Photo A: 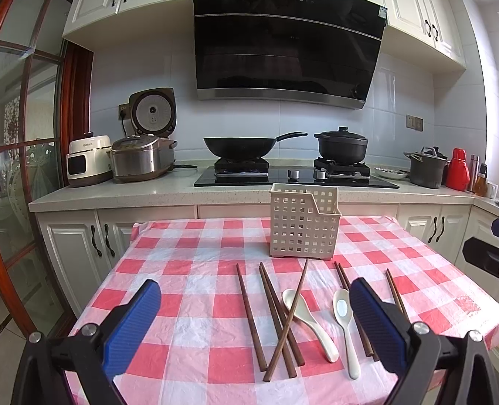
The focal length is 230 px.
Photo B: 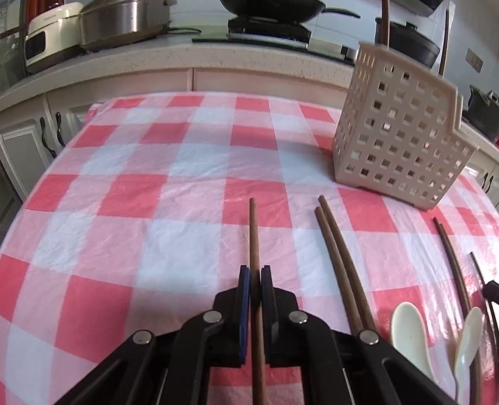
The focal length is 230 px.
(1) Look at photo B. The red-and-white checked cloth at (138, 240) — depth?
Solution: I'd estimate 15.5cm.
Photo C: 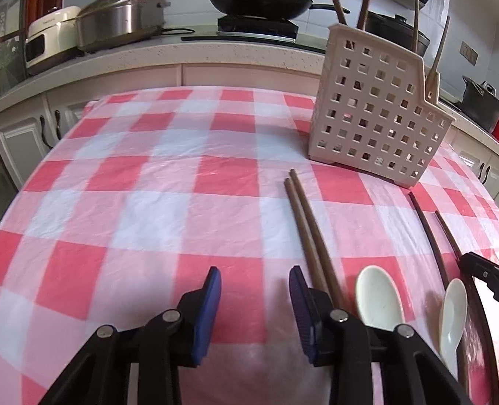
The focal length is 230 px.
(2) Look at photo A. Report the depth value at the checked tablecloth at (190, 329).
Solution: Close to 28.6cm.
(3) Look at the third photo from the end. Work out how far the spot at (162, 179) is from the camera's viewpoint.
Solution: It's roughly 88.4cm from the lens.
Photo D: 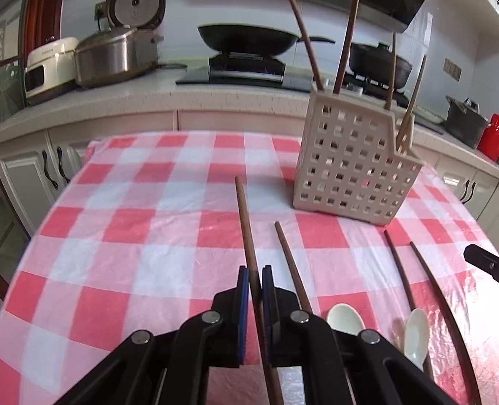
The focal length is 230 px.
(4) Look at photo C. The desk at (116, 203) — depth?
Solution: Estimated at 17.1cm.
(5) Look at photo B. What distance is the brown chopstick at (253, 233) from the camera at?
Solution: The brown chopstick at (253, 233) sits about 16.3cm away.
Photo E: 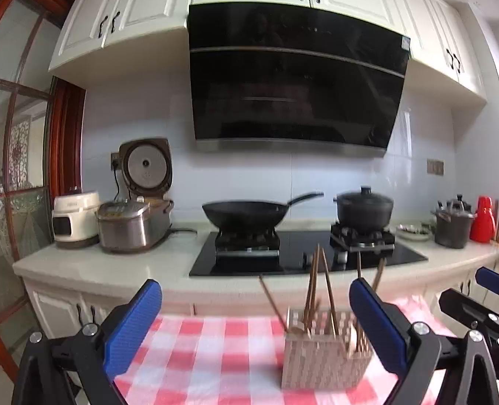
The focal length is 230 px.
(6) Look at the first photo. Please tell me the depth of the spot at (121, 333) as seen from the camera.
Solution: 6.8cm or so.
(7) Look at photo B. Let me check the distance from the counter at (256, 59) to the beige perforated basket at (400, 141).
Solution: Approximately 27.1cm.
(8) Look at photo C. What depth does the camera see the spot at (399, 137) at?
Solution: Approximately 19.1cm.
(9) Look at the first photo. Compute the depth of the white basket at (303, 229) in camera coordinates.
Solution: Maybe 45.6cm.
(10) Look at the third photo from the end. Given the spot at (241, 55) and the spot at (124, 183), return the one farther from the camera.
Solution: The spot at (241, 55) is the more distant one.
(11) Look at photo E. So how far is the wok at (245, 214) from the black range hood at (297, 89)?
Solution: Around 53.7cm, point to point.
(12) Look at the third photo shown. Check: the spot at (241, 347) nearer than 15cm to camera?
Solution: Yes.
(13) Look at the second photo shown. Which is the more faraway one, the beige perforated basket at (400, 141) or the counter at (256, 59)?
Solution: The counter, it's more distant.
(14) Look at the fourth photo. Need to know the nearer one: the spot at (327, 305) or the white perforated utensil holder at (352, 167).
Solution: Closer: the spot at (327, 305)
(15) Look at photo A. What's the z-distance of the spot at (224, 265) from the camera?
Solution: The depth is 45.5cm.
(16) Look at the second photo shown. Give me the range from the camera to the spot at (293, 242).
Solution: Roughly 17.0cm from the viewpoint.
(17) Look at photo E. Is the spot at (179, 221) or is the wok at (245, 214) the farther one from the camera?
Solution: It's the spot at (179, 221).
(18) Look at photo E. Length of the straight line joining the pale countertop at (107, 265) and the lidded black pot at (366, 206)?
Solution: It's about 89.1cm.
